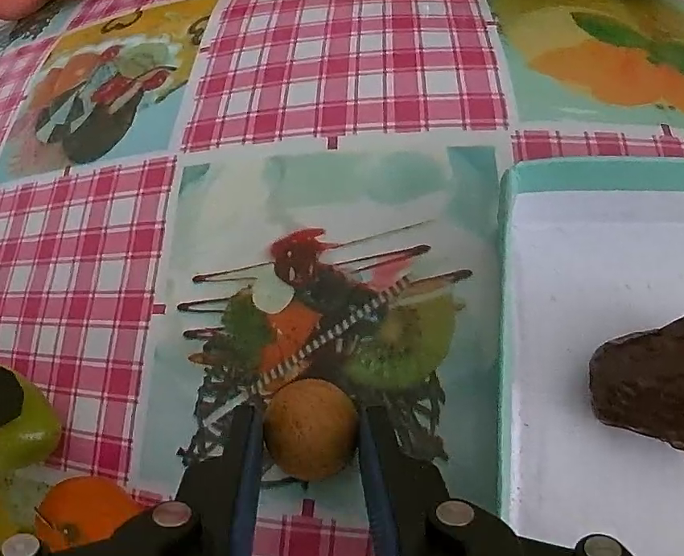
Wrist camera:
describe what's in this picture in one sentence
A gripper's two dark fingers are around a round orange-brown object over a pink checked tablecloth with food pictures, with a white tray holding a dark brown item on the right and some fruit-like objects at the lower left.
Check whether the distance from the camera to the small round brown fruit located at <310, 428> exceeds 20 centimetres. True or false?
False.
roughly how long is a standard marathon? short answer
About 42.2 km
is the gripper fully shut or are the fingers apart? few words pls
Fingers apart, around a round object
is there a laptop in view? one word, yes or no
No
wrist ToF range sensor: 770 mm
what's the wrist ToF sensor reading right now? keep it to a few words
770 mm
